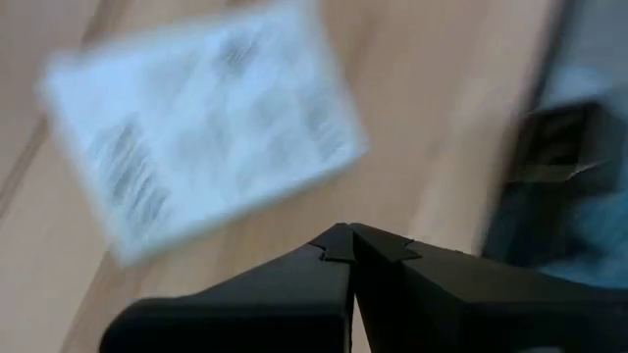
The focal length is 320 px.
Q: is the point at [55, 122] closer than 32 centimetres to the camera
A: Yes.
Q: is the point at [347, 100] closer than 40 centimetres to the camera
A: Yes.
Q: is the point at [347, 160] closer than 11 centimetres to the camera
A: No.
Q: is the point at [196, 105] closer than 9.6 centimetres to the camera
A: No.
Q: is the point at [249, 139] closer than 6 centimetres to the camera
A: No.
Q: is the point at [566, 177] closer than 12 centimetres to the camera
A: No.
